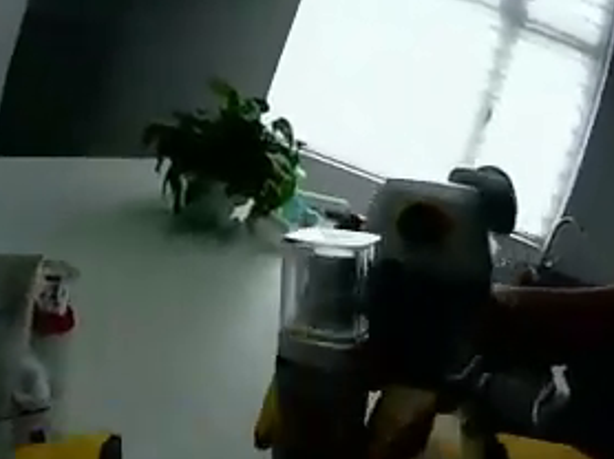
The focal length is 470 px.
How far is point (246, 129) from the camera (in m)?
1.121
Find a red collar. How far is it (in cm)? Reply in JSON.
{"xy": [51, 329], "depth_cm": 33.3}
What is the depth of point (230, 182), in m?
1.100
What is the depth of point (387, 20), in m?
2.444
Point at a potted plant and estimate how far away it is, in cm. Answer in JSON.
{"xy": [224, 155], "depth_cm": 110.5}
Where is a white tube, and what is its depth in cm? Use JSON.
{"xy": [5, 338], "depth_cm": 29.8}
